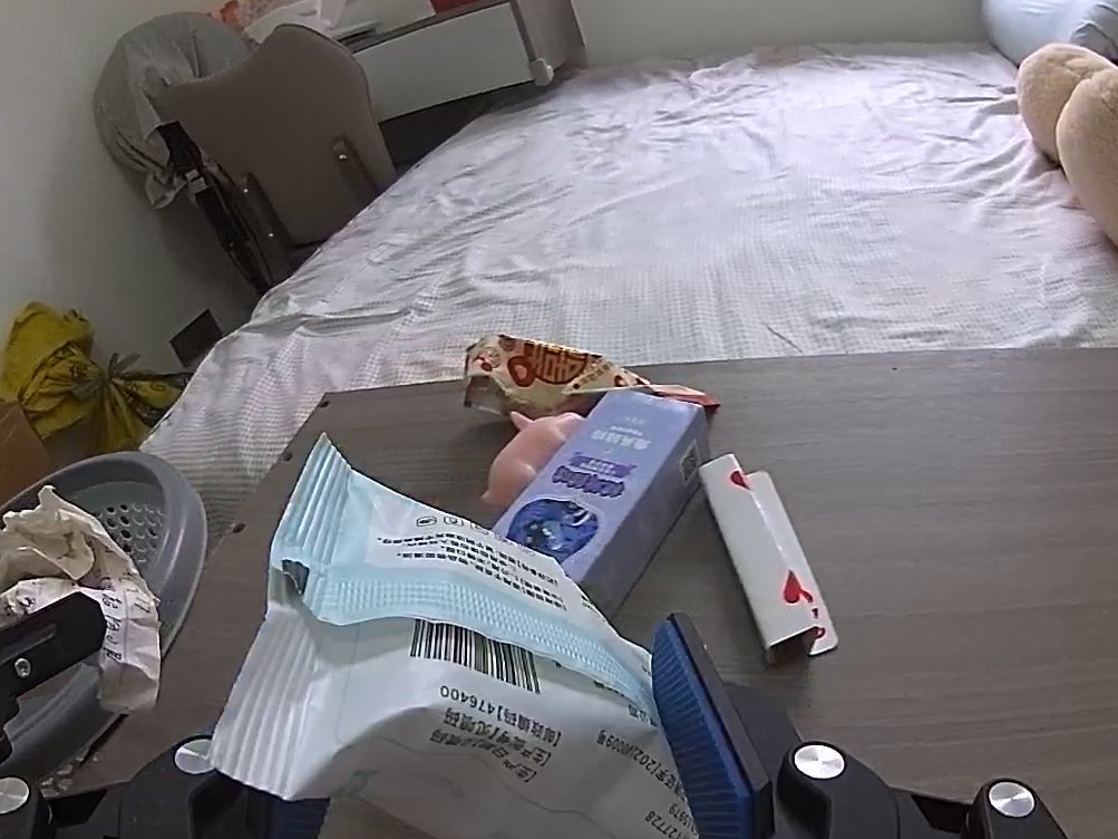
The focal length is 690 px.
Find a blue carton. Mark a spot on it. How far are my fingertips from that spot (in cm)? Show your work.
Where the fingertips would meet: pixel (516, 643), depth ≈ 12.9 cm
Blue carton: pixel (623, 475), depth ≈ 24.1 cm
Forward = object depth − fingertip depth = 24.1 − 12.9 = 11.2 cm
Right of the fingertips ≈ 3.9 cm
Down from the fingertips ≈ -2.9 cm
Straight-line distance = √(forward² + right² + down²) = √(11.2² + 3.9² + (-2.9)²) = 12.2 cm
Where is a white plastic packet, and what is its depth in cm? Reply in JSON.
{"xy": [431, 672], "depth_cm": 8.7}
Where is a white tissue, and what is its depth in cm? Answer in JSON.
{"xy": [54, 551], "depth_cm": 18.8}
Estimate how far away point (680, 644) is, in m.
0.103
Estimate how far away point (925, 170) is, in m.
0.648
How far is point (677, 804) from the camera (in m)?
0.100
